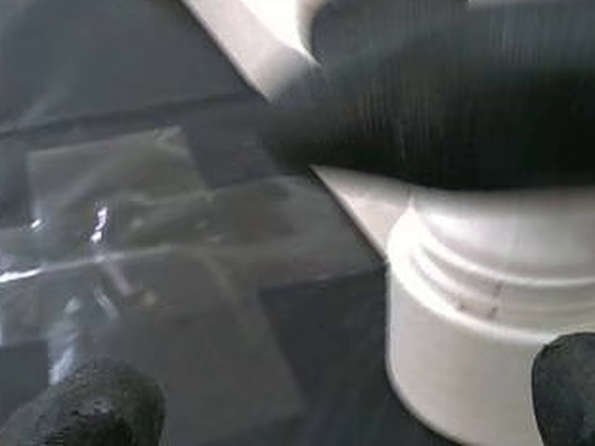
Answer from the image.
Distance to pixel (345, 395) exceeds distance to pixel (289, 121) by how much (cm)? A rough figure will do.
About 10 cm.
Distance to pixel (592, 234) exceeds distance to pixel (584, 341) by how much (cm)? A rough figure will do.
About 6 cm.
Distance to pixel (4, 381) exceeds distance to pixel (425, 289) by how much (cm)? A rough figure will do.
About 3 cm.
pixel (102, 75) further than 84 cm from cam
True or false?
False.
What's the spatial distance between pixel (4, 381) and pixel (592, 234) (cm)? A rough figure will do.
About 16 cm.
